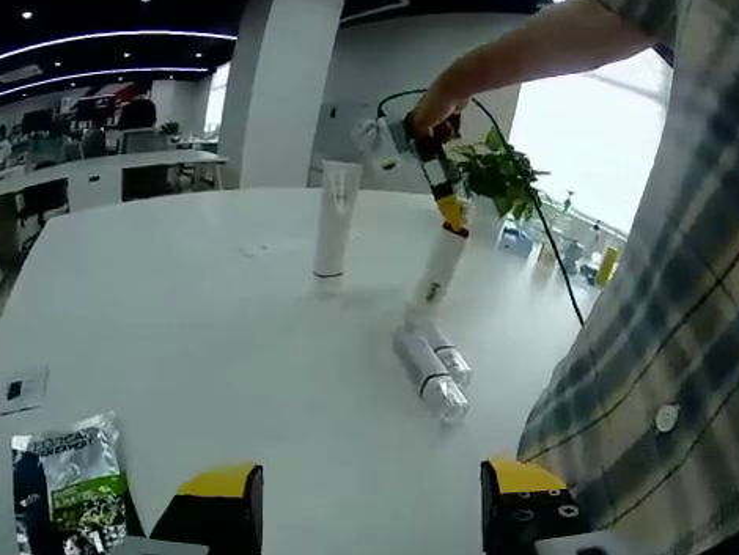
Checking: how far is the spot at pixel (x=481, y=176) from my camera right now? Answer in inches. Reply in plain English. About 42.4 inches from the camera.
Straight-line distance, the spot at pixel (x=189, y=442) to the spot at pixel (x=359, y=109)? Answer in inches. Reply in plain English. That's roughly 140.3 inches.
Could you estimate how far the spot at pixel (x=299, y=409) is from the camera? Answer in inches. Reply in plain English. About 10.4 inches from the camera.
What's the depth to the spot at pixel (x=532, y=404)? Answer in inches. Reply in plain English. Approximately 12.6 inches.
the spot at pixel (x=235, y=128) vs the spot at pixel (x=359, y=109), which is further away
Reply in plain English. The spot at pixel (x=359, y=109) is further.
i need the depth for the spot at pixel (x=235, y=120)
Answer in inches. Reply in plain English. 99.0 inches.
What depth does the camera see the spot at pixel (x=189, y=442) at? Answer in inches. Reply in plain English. It's about 8.0 inches away.
